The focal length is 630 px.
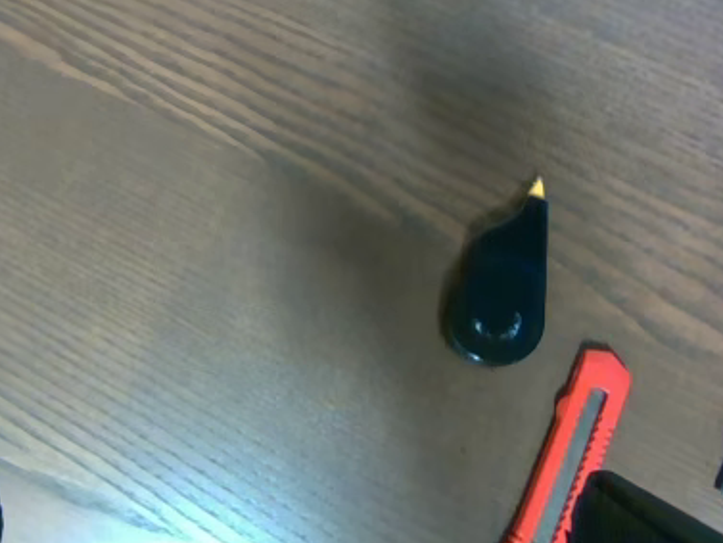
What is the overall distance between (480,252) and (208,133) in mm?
152

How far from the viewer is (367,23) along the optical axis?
0.347 m

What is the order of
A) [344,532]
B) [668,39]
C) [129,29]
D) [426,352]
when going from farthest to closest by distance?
[668,39] → [129,29] → [426,352] → [344,532]

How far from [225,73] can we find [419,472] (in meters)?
0.229

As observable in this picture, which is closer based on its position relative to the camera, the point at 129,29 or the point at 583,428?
the point at 583,428

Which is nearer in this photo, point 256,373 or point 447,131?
point 256,373

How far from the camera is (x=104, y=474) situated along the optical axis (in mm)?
283

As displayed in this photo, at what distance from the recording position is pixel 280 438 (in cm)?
29.5

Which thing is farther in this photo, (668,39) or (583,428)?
(668,39)

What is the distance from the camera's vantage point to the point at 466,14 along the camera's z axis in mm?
354

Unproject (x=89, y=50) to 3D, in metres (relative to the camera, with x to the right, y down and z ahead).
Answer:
(-0.150, -0.122, 0.329)

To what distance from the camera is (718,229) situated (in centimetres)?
33.9

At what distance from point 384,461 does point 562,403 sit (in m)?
0.089

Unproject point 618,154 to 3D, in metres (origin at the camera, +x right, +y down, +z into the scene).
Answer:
(0.131, -0.060, 0.343)

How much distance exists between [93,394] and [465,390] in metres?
0.181

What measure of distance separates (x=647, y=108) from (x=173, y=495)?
12.31 inches

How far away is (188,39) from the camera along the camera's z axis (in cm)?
33.6

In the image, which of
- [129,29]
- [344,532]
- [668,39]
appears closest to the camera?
[344,532]

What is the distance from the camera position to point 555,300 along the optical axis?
32.2cm

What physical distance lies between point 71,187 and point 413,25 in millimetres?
204

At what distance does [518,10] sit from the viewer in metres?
0.357

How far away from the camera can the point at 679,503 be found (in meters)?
0.307

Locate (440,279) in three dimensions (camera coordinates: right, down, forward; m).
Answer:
(0.038, 0.004, 0.319)
